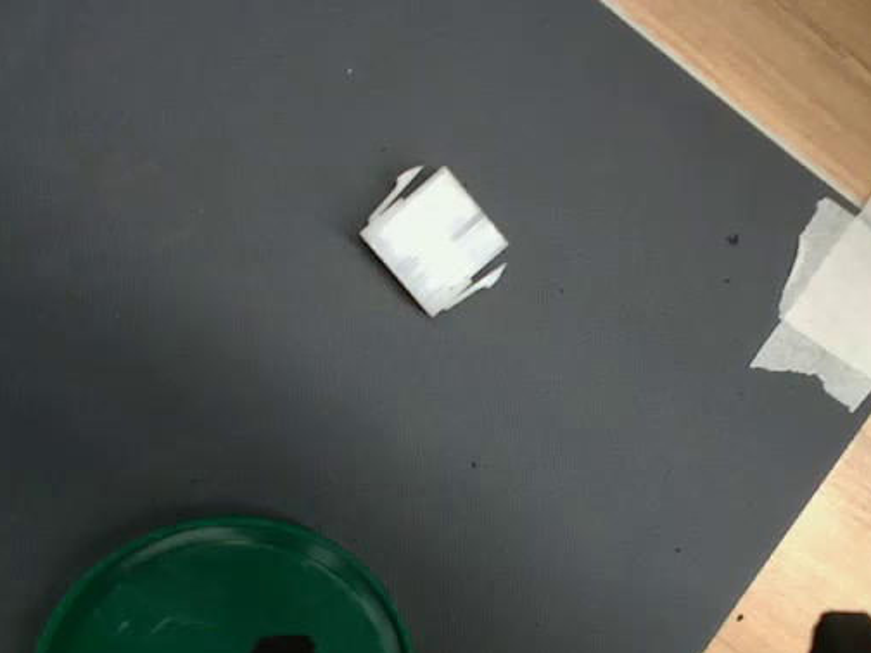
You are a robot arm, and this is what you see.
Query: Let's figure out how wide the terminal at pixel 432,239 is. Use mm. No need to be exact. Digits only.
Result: 30
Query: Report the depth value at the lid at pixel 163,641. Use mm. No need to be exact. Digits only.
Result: 248
